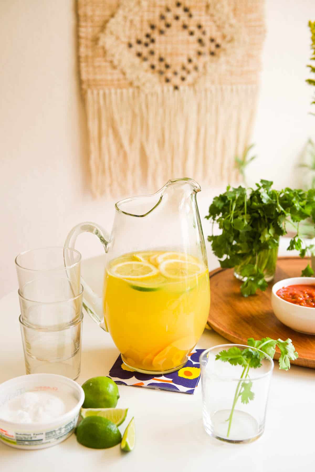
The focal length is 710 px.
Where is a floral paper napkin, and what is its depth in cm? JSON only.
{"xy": [163, 380], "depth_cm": 86.1}
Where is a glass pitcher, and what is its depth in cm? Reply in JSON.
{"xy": [152, 278], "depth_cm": 84.0}
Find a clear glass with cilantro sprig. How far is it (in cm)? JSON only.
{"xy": [239, 387], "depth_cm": 75.0}
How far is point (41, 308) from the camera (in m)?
0.840
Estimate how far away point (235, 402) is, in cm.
76.3
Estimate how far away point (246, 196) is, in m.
1.124
